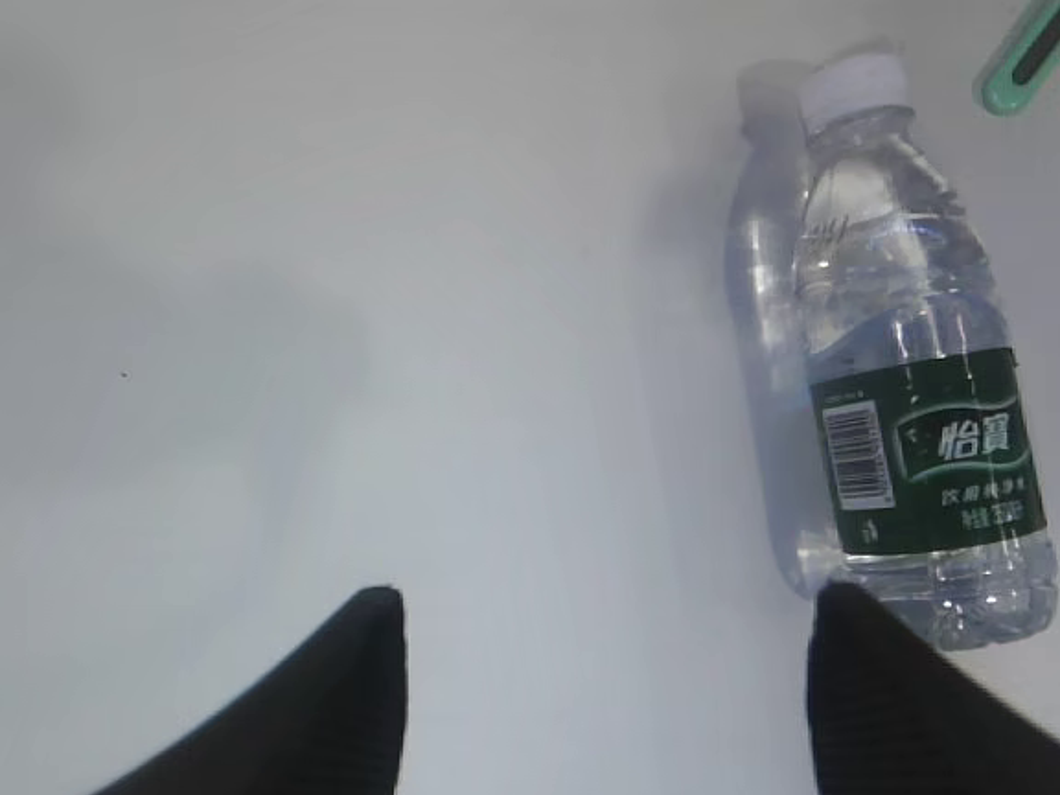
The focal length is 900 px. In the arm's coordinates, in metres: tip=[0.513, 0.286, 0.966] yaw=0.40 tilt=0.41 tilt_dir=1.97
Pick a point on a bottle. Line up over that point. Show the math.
Bottle: at (910, 357)
Where the gripper would land: (598, 524)
Gap right in the image: about 0.088 m
Gap up in the image: about 0.053 m
Image right, in the arm's axes = (cos(yaw), sin(yaw)) = (cos(0.40), sin(0.40)) = (0.921, 0.389)
Image up, in the arm's axes = (-sin(yaw), cos(yaw)) = (-0.389, 0.921)
Move = gap right * image right + gap up * image up = 0.088 * (0.921, 0.389) + 0.053 * (-0.389, 0.921) = (0.060, 0.083) m
New position = tip + move = (0.513, 0.286) + (0.060, 0.083) = (0.573, 0.369) m
Distance to move = sqrt(0.060^2 + 0.083^2) = 0.102 m
Lined up already (within 0.02 m)? 0.102 >= 0.02, so no
